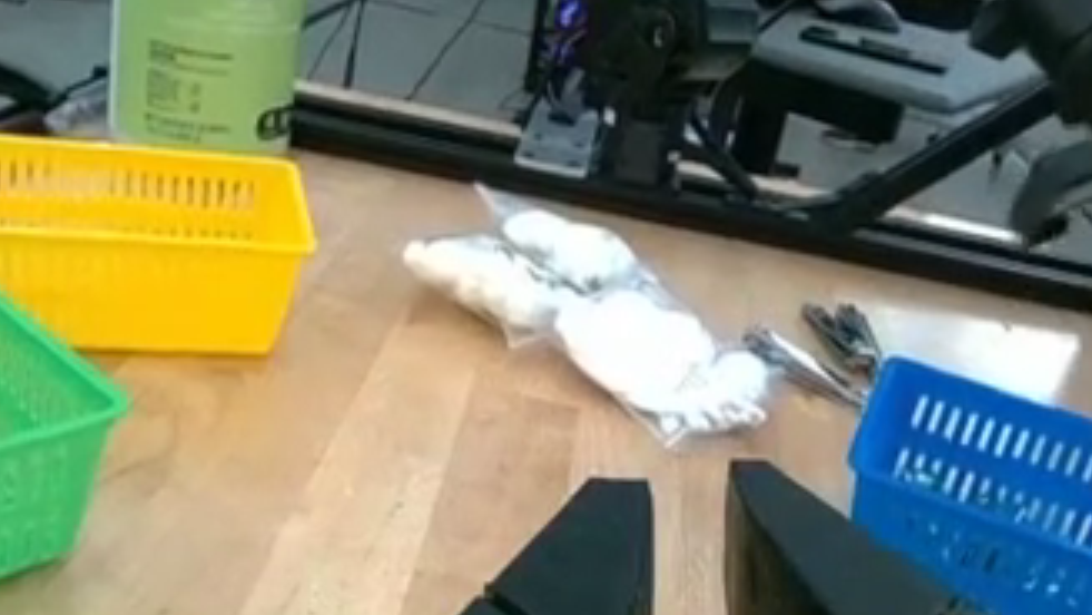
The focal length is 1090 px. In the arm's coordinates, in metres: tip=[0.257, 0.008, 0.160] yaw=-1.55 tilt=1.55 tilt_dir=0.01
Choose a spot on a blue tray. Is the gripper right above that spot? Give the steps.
Blue tray: pixel (1090, 496)
Going straight down, the gripper lands: below the image
Offset right in the image ≈ 0.226 m
Offset up in the image ≈ 0.289 m
Image right, in the arm's axes = (cos(yaw), sin(yaw)) = (cos(-1.55), sin(-1.55)) = (0.021, -1.000)
Image up, in the arm's axes = (-sin(yaw), cos(yaw)) = (1.000, 0.021)
Move = offset right × image right + offset up × image up = 0.226 × (0.021, -1.000) + 0.289 × (1.000, 0.021) = (0.294, -0.220) m
Goal = tip + move = (0.257, 0.008) + (0.294, -0.220) = (0.551, -0.212) m
Length of the move = √(0.294² + (-0.220)²) = 0.367 m
Lined up (within 0.02 m)? 0.367 ≥ 0.02, so no
